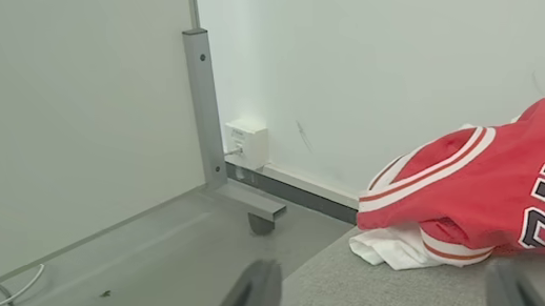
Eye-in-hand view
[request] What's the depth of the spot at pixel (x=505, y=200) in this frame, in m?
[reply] 0.31 metres
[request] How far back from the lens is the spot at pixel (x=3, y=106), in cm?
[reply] 81 centimetres
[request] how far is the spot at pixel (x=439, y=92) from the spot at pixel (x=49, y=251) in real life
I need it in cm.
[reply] 70 centimetres
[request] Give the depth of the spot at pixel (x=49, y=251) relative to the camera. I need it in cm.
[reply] 90 centimetres
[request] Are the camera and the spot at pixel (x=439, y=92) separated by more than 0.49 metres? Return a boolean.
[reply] true
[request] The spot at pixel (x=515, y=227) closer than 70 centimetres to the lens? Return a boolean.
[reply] true
